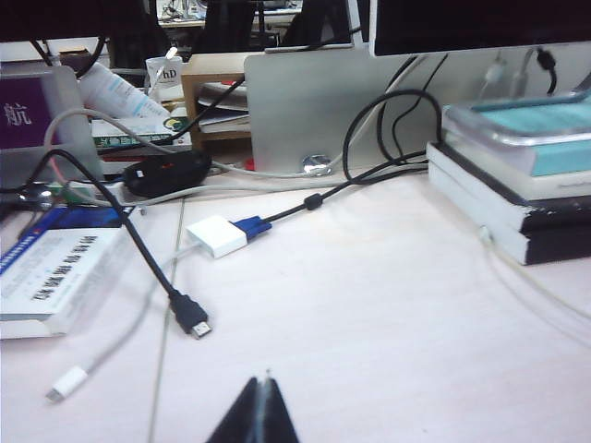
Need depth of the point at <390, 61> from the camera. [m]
About 0.544 m

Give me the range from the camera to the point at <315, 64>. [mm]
About 537 mm

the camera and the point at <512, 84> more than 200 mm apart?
Yes

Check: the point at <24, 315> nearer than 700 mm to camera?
Yes

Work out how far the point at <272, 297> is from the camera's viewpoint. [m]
About 0.370 m

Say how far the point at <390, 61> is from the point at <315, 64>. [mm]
About 97 mm

